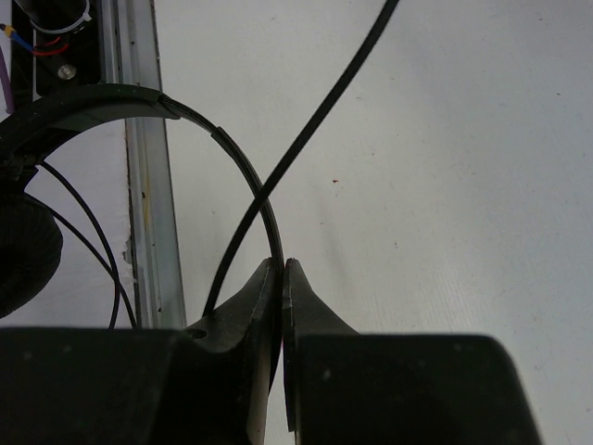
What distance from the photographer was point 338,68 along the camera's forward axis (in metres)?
0.394

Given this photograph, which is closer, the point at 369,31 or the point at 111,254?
the point at 111,254

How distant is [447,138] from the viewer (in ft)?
1.204

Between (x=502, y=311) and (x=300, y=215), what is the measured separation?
0.198m

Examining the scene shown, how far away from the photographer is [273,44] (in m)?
0.405

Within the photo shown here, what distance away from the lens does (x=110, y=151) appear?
365 millimetres

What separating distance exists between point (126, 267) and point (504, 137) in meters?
0.391

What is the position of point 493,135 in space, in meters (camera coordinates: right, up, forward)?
(0.201, 0.094, 0.368)

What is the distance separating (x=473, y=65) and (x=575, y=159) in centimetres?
14.4

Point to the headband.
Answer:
(243,158)

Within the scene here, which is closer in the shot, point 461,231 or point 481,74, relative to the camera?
point 461,231

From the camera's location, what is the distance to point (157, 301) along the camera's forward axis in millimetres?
321

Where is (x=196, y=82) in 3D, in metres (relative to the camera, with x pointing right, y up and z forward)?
(-0.108, 0.158, 0.390)

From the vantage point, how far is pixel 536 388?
29.7 centimetres

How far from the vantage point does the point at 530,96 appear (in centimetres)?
38.1

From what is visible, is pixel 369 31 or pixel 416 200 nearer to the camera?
pixel 416 200

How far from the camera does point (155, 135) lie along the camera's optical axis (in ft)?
1.220

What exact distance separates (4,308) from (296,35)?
1.241ft
